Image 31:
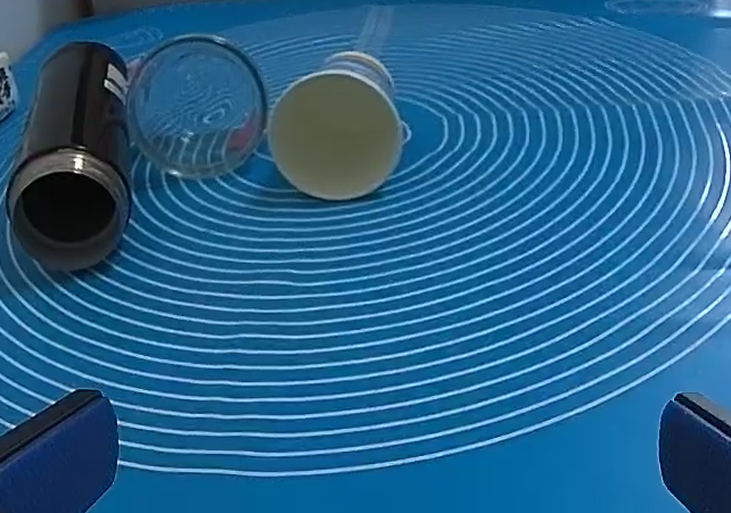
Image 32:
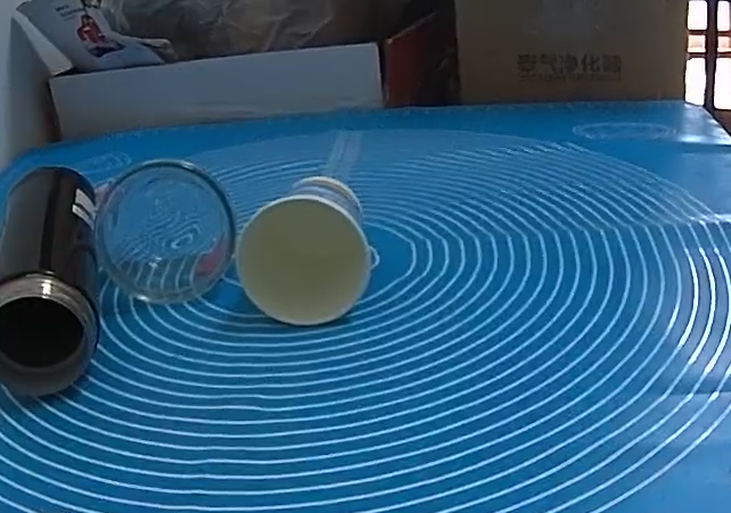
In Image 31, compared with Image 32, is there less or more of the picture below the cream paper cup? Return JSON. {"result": "more"}
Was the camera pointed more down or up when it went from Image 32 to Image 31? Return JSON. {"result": "down"}
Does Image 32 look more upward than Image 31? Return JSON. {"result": "yes"}
